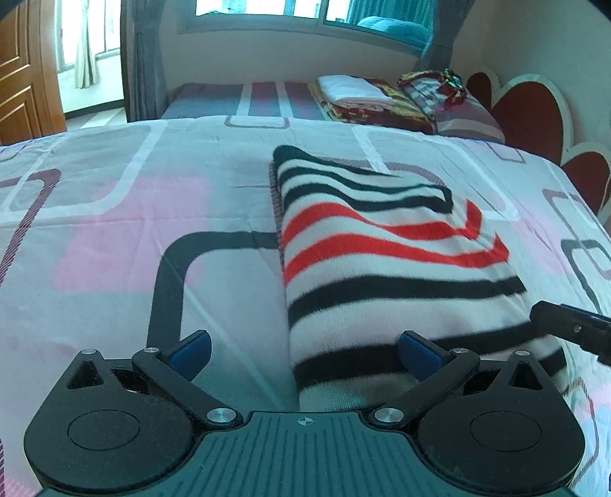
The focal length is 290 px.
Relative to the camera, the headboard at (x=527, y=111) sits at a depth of 1.11 m.
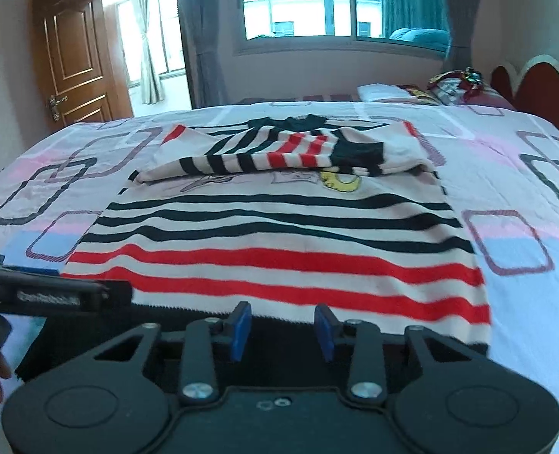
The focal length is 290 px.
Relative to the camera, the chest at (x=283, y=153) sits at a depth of 0.37 m.
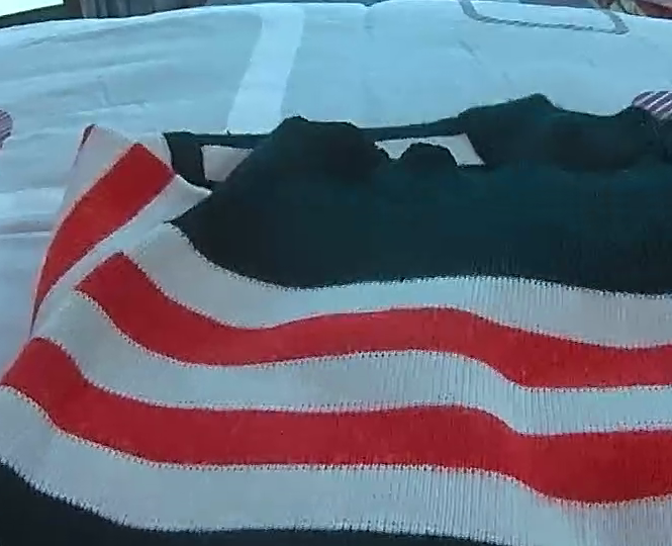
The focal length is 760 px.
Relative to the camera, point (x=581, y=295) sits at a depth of 0.19 m.
